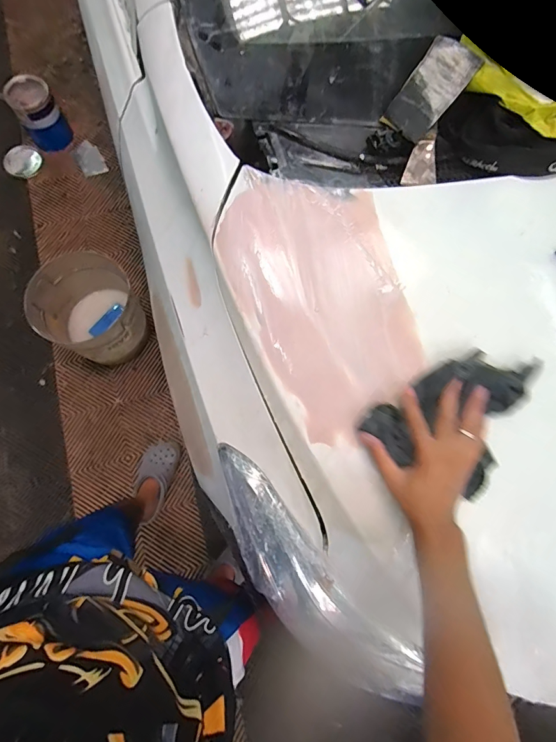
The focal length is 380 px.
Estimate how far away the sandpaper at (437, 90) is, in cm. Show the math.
Opposite edges: (463, 45), (401, 134)
Physical size ≈ 14.3 cm
Size in pixels = √((463 − 401)² + (134 − 45)²) = 108 px
Depth = focal length × physical size / size in pixels = 380 × 14.3 / 108 = 50.3 cm
